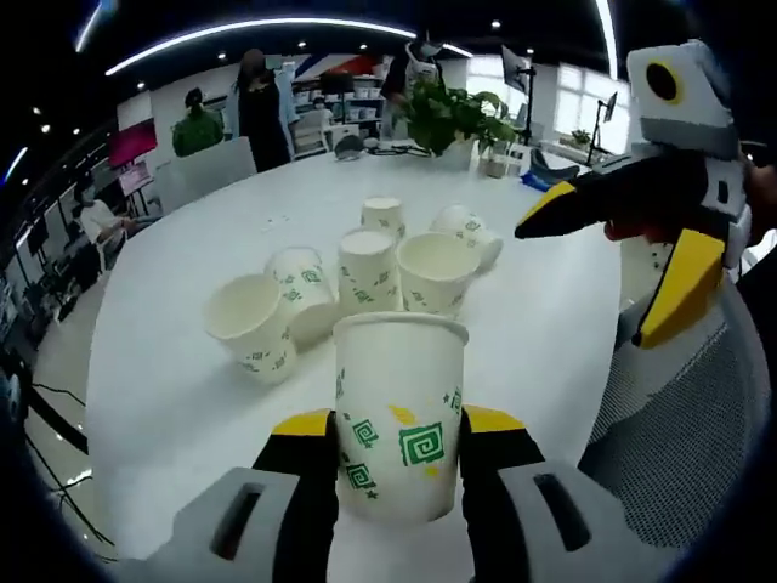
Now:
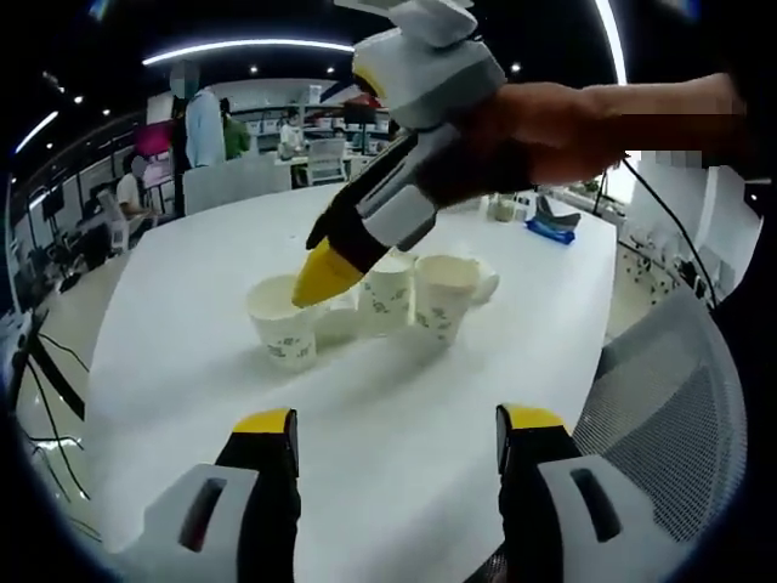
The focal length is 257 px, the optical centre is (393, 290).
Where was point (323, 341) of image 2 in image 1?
[304, 342]
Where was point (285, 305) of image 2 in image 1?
[251, 313]
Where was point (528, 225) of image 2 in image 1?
[524, 180]
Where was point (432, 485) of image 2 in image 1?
hidden
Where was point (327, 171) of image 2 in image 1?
[308, 145]
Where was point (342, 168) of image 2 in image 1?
[324, 140]
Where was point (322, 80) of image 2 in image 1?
[295, 56]
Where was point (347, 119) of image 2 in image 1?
[325, 91]
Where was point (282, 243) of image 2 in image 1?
[258, 229]
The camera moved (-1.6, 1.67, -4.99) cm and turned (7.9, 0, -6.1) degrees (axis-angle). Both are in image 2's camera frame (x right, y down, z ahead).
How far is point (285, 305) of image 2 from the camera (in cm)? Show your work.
Same point in image 1: (251, 313)
Lens distortion: too large to triangulate
Depth by eye ≈ 23.1 cm
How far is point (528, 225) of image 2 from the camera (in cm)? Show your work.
Same point in image 1: (524, 180)
Lens distortion: too large to triangulate
Depth by eye ≈ 76.4 cm
